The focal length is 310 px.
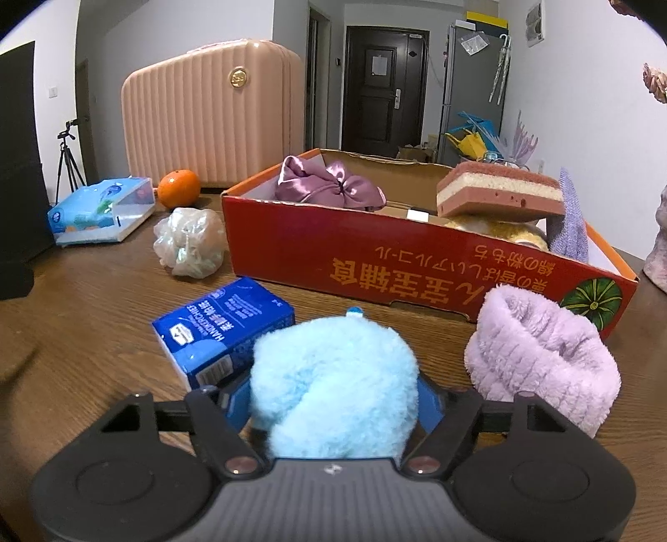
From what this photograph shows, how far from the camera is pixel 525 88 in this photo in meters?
1.50

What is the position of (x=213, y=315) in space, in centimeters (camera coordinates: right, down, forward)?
(-7.1, 0.8, 17.2)

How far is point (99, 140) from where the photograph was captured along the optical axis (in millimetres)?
2723

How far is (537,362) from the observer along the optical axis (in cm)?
11.7

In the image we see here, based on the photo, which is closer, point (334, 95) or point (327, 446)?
point (327, 446)

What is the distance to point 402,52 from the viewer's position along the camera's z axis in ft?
10.62

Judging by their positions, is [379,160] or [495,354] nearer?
[495,354]

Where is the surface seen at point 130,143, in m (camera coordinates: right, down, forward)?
(-0.358, -0.277, 0.405)

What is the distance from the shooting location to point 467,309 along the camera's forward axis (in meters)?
0.21

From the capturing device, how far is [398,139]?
4.07 m

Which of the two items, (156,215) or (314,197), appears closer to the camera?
(314,197)

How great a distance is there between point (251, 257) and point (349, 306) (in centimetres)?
8.5

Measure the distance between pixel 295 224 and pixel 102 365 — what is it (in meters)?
0.17

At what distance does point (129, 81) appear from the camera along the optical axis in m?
0.33

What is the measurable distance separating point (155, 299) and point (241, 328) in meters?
0.11

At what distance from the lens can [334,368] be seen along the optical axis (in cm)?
11.9

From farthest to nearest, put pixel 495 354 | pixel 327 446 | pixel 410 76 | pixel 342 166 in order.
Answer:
pixel 410 76, pixel 342 166, pixel 495 354, pixel 327 446

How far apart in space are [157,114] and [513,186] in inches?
19.52

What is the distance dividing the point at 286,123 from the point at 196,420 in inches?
17.44

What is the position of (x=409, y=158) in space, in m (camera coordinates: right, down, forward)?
(0.993, -1.872, 3.696)

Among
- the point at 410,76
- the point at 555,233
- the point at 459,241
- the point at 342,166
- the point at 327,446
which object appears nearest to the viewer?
the point at 327,446

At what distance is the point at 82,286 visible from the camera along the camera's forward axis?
23.4cm

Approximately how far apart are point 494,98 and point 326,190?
111.96 inches
